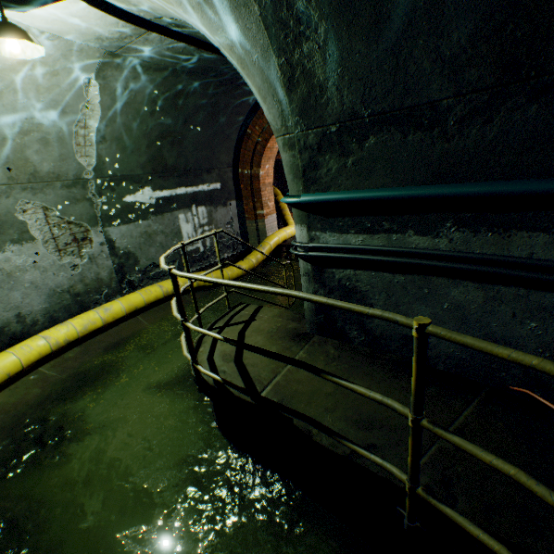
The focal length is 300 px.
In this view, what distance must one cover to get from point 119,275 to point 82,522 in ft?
15.0

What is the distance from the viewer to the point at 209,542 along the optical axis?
2509 mm

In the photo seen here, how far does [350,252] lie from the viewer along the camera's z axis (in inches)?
118

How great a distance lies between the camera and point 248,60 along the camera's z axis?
102 inches

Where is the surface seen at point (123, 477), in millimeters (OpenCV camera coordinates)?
(-1676, 2193, 3178)

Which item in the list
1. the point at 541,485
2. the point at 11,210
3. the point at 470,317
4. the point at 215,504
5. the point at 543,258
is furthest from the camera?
the point at 11,210

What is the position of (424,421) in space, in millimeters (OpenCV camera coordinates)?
(696, 681, 1396)

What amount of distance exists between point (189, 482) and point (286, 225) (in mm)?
9165

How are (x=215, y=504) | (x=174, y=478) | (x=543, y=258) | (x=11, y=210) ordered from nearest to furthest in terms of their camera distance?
1. (x=543, y=258)
2. (x=215, y=504)
3. (x=174, y=478)
4. (x=11, y=210)

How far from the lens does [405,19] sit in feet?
6.26

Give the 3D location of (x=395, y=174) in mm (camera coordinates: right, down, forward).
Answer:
(977, -845, 2485)

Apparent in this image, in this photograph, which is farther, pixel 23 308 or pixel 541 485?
pixel 23 308

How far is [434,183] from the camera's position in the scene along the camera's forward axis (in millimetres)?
2319

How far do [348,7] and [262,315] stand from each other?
3.37 m

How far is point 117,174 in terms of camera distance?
19.7 feet

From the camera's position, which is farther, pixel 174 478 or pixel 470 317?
pixel 174 478

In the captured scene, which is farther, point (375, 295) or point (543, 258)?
point (375, 295)

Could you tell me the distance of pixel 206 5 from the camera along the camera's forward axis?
2.36 meters

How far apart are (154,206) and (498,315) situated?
22.1 ft

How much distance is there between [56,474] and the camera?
10.8 feet

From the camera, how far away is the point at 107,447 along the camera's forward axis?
358cm

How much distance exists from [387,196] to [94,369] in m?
5.24

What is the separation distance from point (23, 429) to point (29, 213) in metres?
3.32
